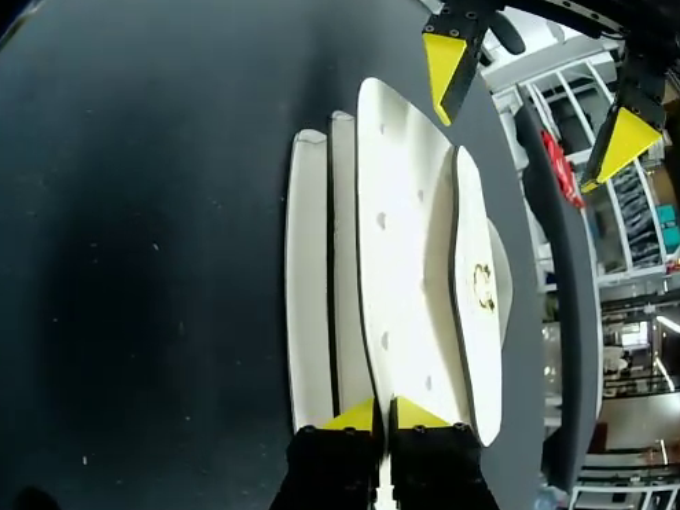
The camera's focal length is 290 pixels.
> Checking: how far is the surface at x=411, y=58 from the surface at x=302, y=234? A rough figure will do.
About 30cm apart.
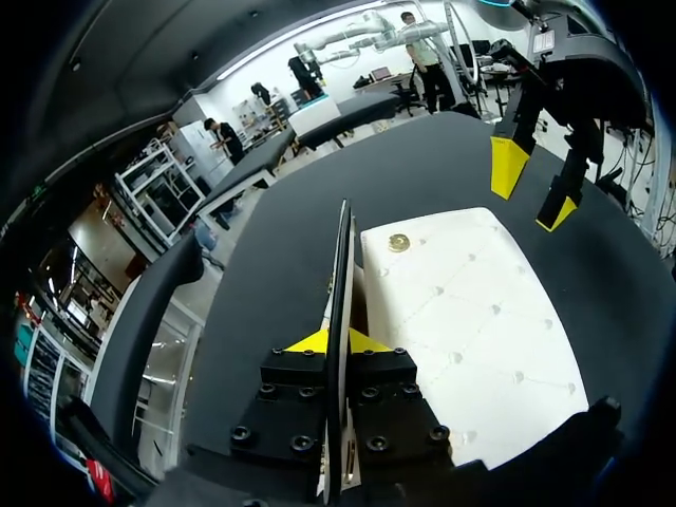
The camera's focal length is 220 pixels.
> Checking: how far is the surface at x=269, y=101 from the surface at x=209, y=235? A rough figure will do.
About 356cm apart.
